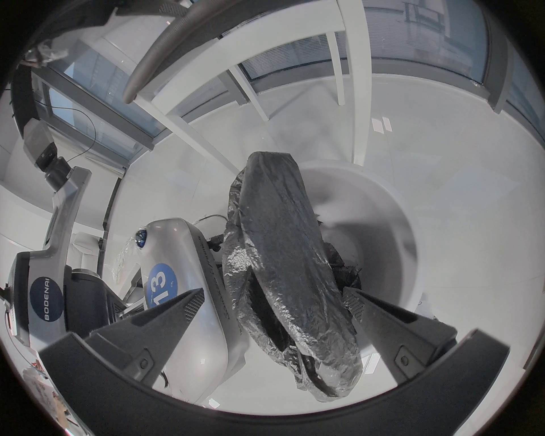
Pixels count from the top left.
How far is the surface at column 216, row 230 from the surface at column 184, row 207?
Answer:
roughly 28.4 cm
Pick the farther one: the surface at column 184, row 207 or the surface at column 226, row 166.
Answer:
the surface at column 184, row 207
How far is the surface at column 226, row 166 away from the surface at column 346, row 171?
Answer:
roughly 32.0 cm
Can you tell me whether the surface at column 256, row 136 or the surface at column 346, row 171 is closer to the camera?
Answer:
the surface at column 346, row 171
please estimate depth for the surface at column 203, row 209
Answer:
roughly 59.9 cm
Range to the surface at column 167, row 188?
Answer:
roughly 83.2 cm
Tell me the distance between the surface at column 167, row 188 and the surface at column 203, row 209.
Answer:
roughly 48.2 cm
